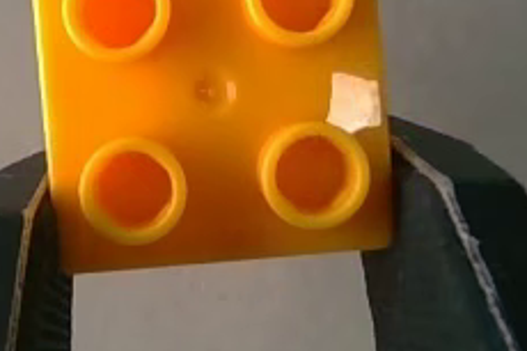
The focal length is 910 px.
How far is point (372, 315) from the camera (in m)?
0.094
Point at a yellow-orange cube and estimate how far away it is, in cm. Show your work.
Pixel: (209, 49)
Edge pixels: (43, 103), (381, 76)
Size in pixels = sqrt((381 - 43)**2 + (103 - 76)**2) = 339 px
Physical size ~ 3.3 cm
Distance from the camera = focal length * physical size / size in pixels = 910 * 3.3 / 339 = 8.9 cm
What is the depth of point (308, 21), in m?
0.087
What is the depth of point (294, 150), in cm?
8.6
